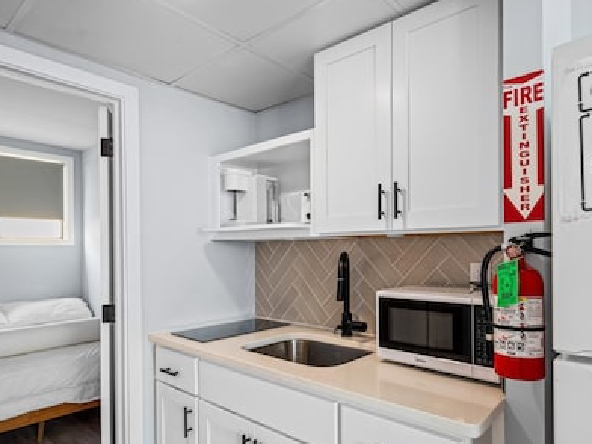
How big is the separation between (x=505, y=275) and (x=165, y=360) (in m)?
1.69

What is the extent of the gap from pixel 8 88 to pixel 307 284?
246 cm

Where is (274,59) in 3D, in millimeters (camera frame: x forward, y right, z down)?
(1999, -87, -766)

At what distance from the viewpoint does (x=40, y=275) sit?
4691 mm

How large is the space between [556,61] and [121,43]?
1.76m

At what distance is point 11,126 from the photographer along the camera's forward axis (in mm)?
4034

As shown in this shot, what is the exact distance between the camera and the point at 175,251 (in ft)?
7.48

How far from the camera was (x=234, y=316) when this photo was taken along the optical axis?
2518 mm

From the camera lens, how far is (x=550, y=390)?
3.02ft

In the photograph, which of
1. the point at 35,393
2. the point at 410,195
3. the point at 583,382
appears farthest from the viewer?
the point at 35,393

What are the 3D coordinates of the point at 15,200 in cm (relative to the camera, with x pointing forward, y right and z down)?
(466, -294, -20)

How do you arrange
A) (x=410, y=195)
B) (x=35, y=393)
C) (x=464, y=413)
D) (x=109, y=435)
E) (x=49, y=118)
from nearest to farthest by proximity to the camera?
(x=464, y=413) → (x=410, y=195) → (x=109, y=435) → (x=35, y=393) → (x=49, y=118)

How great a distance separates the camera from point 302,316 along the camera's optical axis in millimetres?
2297

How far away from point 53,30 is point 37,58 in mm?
158

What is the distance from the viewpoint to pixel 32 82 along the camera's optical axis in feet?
6.43

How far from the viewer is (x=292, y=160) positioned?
2316 mm

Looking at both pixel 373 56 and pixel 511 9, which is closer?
pixel 511 9

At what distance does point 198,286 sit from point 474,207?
64.6 inches

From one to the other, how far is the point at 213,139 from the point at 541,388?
2.13 meters

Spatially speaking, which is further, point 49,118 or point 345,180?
point 49,118

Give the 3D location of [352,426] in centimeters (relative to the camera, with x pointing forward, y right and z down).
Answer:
(116, 18, 63)

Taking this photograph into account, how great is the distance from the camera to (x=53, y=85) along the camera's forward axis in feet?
6.58
